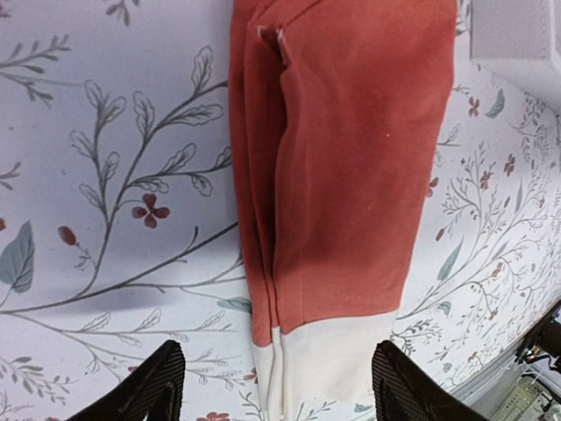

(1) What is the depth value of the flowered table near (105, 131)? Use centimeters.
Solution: 8.3 cm
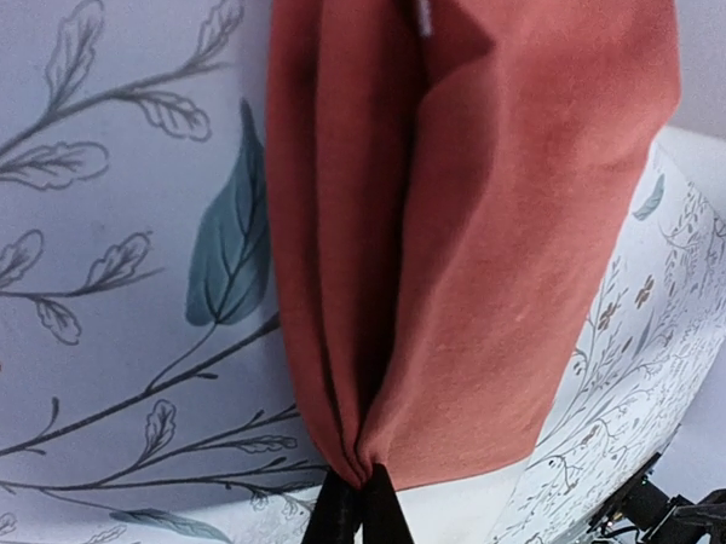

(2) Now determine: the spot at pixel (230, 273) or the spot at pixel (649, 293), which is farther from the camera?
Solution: the spot at pixel (649, 293)
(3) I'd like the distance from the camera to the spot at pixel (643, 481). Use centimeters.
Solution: 44.5 cm
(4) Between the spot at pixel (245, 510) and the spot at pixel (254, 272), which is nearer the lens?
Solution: the spot at pixel (254, 272)
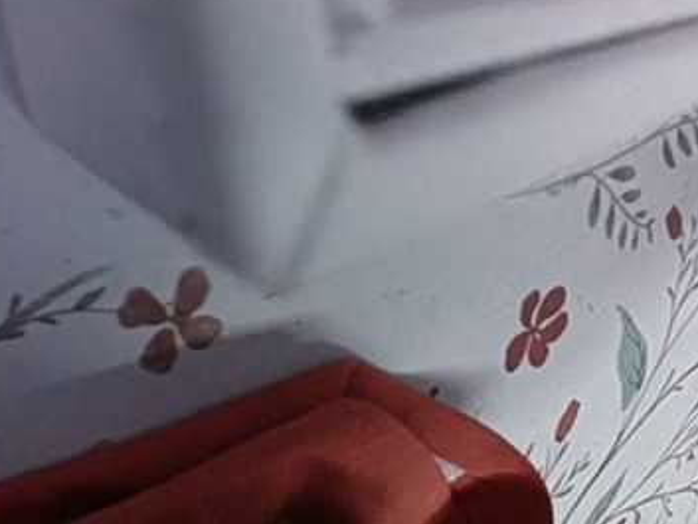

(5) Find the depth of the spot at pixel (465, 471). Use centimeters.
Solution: 9.7 cm
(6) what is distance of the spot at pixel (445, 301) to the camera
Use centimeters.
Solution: 10.1 cm
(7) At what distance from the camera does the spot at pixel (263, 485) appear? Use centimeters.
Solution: 7.7 cm
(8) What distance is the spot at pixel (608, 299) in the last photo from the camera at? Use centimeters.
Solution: 12.9 cm
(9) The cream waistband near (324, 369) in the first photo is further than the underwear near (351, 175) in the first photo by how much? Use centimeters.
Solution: 3.8 cm
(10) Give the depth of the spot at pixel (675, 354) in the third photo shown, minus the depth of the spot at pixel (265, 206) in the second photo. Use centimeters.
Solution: 9.6 cm
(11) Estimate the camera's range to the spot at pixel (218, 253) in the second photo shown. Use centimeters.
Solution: 6.0 cm
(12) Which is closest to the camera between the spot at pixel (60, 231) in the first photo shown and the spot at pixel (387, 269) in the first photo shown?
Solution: the spot at pixel (60, 231) in the first photo shown
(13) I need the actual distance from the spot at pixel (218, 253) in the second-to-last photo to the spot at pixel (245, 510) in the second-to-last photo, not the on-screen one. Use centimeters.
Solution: 6.8 cm
